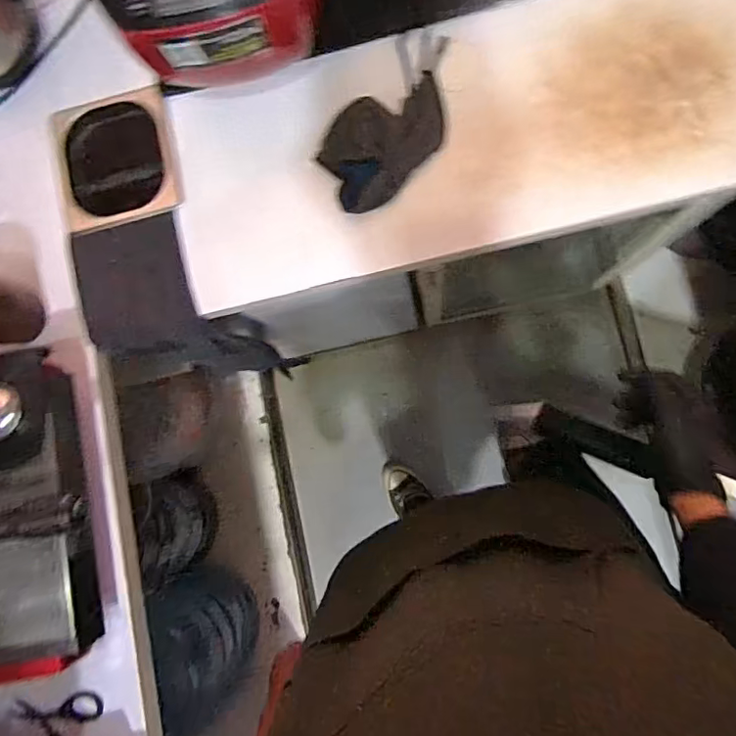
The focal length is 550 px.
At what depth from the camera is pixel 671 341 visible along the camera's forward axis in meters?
1.34

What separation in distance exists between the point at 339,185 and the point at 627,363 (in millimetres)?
1118

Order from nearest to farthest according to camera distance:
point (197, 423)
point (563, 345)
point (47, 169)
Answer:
point (47, 169)
point (197, 423)
point (563, 345)

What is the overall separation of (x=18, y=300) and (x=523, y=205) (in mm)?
656

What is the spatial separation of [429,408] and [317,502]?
403 millimetres

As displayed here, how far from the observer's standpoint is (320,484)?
4.979 feet

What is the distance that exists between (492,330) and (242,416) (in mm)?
725

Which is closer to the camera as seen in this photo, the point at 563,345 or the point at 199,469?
the point at 199,469

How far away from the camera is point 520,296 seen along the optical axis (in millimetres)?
1508

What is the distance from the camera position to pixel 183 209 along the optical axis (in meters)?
0.67

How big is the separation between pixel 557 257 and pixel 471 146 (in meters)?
0.89

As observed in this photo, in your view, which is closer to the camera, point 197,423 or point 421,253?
point 421,253

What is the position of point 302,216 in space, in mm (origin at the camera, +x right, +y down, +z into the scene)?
(-79, -188, 669)

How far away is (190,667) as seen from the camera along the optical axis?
3.553ft

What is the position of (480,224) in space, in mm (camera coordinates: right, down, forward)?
(136, -174, 649)

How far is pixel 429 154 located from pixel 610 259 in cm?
93.4

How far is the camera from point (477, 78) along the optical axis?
657mm

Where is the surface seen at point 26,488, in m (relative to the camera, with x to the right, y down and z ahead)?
(-0.360, 0.126, 0.590)

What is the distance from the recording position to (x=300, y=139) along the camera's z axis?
675 millimetres

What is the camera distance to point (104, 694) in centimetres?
64.8

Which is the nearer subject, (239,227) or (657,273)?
(239,227)

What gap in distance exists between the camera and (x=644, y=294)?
4.408 ft

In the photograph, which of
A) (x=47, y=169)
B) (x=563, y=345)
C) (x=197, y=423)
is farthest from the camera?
(x=563, y=345)
